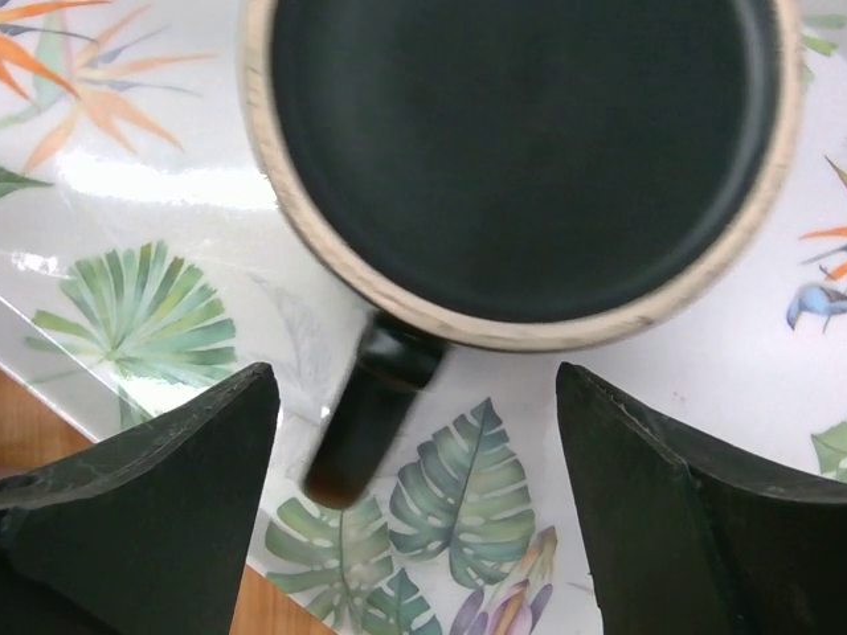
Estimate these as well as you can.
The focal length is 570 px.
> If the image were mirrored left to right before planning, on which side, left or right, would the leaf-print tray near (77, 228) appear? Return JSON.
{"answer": "right"}
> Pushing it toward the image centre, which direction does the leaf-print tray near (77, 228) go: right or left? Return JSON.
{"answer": "right"}
